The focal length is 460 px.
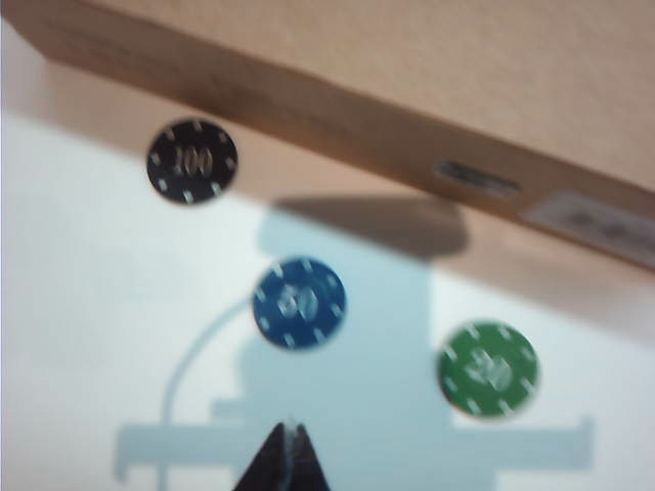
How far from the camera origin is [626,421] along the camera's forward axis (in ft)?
0.603

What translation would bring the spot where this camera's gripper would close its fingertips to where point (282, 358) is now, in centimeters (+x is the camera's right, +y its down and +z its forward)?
(-1.2, 1.0, 9.5)

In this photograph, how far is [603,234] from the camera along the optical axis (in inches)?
6.65

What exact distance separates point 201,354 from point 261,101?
0.104 meters

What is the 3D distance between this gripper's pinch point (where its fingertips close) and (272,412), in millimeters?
99

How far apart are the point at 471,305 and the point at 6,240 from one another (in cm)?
19.9

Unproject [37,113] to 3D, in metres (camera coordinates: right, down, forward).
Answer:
(-0.131, -0.058, 0.207)

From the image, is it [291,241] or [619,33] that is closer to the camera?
[619,33]

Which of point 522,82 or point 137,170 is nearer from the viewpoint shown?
point 522,82

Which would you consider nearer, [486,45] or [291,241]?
[486,45]

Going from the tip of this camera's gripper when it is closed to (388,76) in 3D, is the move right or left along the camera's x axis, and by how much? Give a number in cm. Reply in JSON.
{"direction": "right", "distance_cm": 2.5}

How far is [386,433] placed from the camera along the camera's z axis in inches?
7.34

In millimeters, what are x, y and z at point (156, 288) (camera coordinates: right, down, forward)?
(-74, 19, 196)

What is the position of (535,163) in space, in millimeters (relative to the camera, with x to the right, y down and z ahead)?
(58, -23, 135)

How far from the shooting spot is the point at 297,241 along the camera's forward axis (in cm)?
19.6

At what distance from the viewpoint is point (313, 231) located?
0.643ft

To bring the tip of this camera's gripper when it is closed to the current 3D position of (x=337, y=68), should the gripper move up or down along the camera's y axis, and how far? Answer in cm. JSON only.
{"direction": "up", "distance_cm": 8.7}

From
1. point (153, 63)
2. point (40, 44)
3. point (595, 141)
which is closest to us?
point (595, 141)

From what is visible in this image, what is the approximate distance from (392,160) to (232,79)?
0.063m

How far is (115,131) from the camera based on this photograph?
0.204 m

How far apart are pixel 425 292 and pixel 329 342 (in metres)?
0.045

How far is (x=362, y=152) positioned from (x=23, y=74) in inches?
6.30

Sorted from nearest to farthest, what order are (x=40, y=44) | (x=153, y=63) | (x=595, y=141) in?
(x=595, y=141), (x=153, y=63), (x=40, y=44)

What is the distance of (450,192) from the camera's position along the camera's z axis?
0.184m

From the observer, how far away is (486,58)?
131 mm

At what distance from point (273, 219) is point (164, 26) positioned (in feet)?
0.276

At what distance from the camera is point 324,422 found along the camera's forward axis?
0.188 metres
